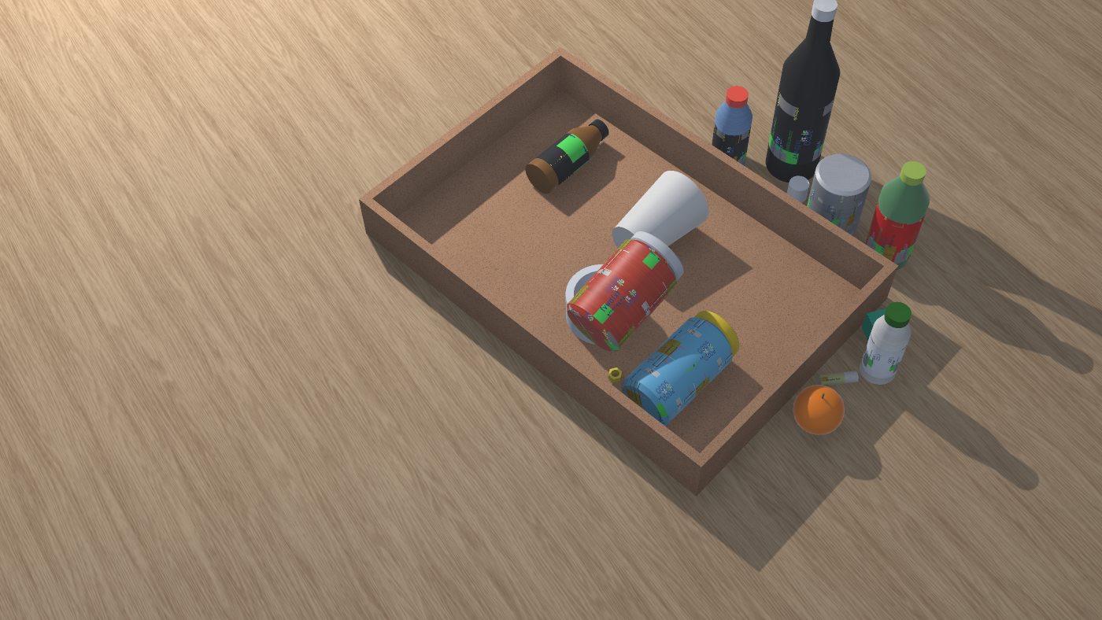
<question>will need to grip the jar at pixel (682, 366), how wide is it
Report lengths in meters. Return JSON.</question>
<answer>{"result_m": 0.07}</answer>
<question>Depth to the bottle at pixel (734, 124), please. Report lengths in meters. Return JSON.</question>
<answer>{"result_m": 1.74}</answer>
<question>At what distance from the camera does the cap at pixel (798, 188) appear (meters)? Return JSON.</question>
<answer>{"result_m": 1.77}</answer>
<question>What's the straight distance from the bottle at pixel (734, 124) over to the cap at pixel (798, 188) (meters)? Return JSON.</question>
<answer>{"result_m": 0.13}</answer>
